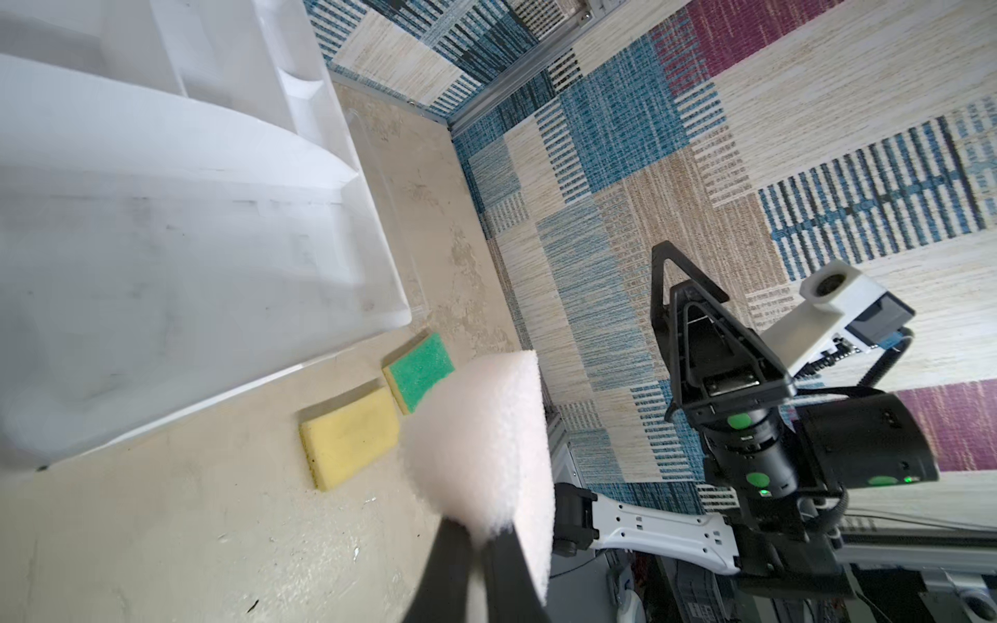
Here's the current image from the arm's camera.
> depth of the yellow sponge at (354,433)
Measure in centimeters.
About 40.0 centimeters.
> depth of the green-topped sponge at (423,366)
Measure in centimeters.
About 51.7 centimeters.
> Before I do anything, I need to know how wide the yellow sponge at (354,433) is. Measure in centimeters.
About 6.8 centimeters.
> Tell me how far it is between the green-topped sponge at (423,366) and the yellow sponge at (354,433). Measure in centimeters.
About 14.1 centimeters.
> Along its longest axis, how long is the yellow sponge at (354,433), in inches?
About 4.3 inches.
